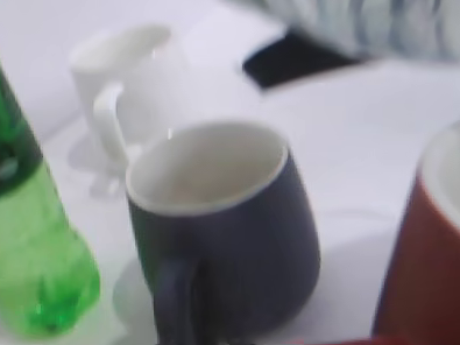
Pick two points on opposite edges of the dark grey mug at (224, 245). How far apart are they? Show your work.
Real size ≈ 8.5 cm
Edges: (141, 265), (314, 224)
Size in pixels = sqrt((314 - 141)^2 + (265 - 224)^2) = 178 px
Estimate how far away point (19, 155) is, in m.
0.265
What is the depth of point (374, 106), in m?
0.430
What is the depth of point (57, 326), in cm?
31.5
